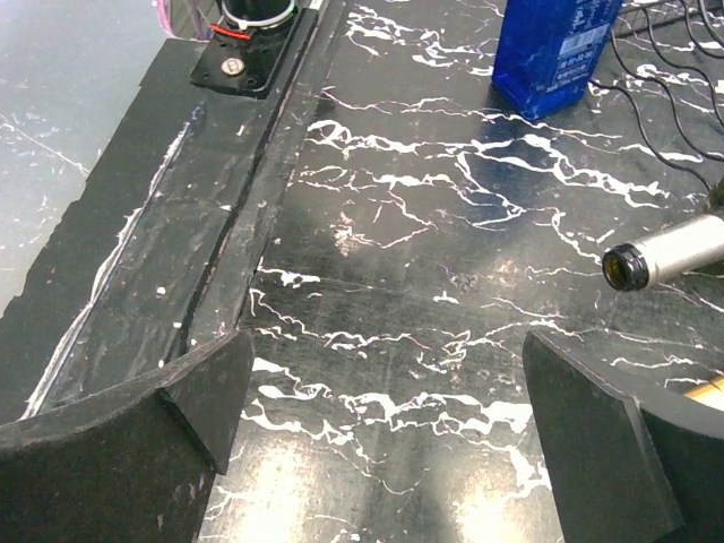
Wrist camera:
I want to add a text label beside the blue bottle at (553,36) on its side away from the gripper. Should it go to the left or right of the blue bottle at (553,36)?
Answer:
Right
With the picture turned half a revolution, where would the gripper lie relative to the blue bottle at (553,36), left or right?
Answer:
Right
